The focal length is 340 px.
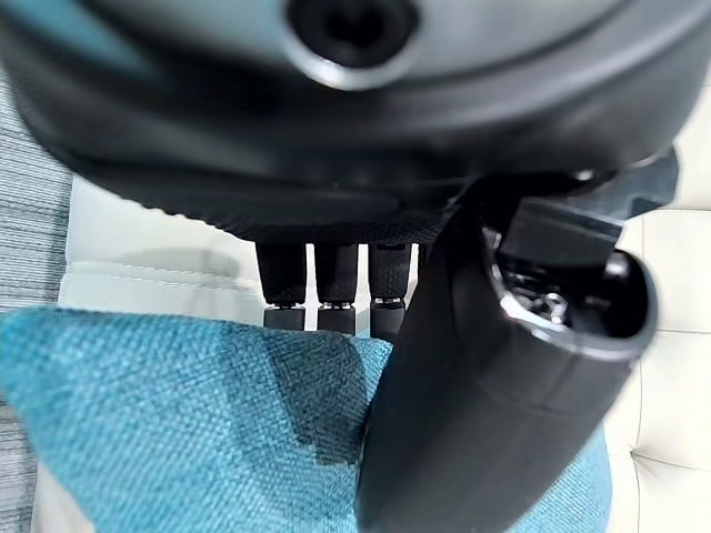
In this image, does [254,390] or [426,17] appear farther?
[254,390]

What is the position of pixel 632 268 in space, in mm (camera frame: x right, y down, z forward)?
(48, -2, 62)

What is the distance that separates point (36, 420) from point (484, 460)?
0.282ft

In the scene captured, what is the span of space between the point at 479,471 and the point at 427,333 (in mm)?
28

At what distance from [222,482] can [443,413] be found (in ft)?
0.17

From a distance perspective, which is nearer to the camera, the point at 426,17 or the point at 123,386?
the point at 426,17

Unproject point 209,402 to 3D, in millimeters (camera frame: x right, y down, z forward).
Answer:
(-36, 27, 74)

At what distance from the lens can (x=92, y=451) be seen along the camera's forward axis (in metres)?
0.07

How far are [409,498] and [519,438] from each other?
29 mm

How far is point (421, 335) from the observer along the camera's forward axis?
66mm

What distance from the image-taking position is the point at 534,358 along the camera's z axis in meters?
0.05

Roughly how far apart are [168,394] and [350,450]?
0.04 meters

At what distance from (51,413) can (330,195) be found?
6.8cm

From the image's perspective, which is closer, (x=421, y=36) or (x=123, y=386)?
(x=421, y=36)

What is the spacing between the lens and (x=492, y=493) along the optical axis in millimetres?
67

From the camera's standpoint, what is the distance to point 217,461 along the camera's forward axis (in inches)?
2.88

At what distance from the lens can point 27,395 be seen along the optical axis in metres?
0.06

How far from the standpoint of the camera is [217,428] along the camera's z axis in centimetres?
7.4

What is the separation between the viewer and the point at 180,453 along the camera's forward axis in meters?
0.07

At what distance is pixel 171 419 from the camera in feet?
0.23

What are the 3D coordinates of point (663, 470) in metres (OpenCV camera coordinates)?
(0.442, 0.289, 0.503)
